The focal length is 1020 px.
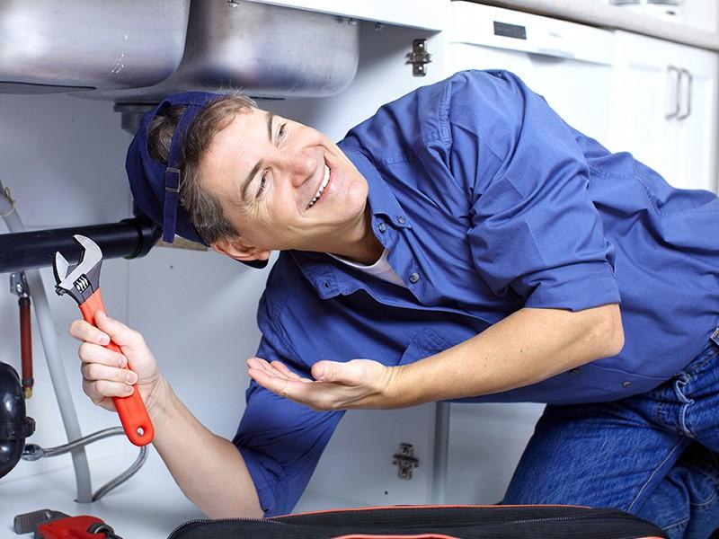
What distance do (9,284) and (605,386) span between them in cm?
81

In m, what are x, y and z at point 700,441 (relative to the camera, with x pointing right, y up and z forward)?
(0.42, -0.21, 1.26)

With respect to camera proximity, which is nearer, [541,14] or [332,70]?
[332,70]

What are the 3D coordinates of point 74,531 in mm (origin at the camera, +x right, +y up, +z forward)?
(-322, -295, 1146)

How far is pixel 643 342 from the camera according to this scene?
3.82 feet

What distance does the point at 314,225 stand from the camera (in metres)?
1.03

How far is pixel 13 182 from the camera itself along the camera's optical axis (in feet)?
4.65

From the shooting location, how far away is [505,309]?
44.3 inches

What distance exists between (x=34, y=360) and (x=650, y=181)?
90 cm

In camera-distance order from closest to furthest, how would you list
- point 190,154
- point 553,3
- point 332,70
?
point 190,154, point 332,70, point 553,3

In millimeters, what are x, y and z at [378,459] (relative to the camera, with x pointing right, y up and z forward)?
(27, -264, 1412)

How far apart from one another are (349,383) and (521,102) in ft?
1.22

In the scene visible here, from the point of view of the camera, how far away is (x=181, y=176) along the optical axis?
40.4 inches

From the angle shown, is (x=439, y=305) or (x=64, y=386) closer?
(x=439, y=305)

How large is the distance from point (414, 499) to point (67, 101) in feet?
2.48

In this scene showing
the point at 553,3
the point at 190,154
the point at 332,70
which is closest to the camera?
the point at 190,154

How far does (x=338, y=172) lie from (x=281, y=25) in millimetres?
201

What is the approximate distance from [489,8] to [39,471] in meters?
0.93

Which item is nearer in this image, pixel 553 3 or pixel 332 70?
pixel 332 70

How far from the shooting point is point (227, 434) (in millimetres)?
1565

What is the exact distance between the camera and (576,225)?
1.01 m

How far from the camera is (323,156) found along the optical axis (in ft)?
3.33

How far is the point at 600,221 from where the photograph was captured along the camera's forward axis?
3.46 feet
